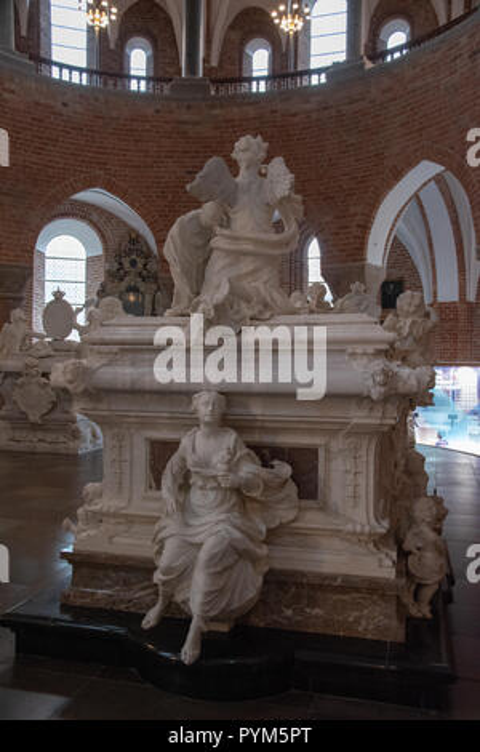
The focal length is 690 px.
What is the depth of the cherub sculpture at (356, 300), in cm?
500.4
